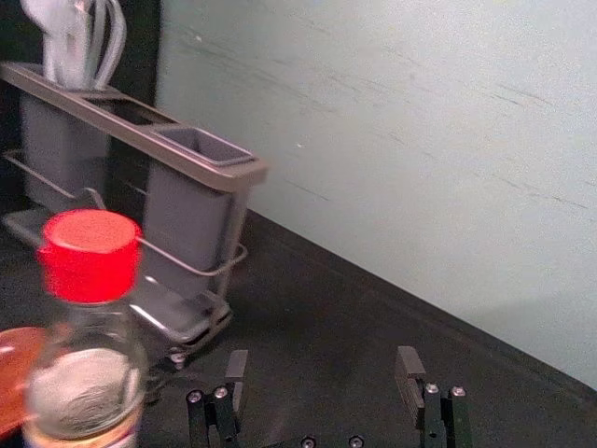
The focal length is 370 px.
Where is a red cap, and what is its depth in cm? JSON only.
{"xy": [90, 257], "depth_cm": 11.7}
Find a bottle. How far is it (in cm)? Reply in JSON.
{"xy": [86, 385], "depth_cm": 13.8}
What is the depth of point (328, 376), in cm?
33.1
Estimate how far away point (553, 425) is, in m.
0.36
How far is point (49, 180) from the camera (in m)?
0.33
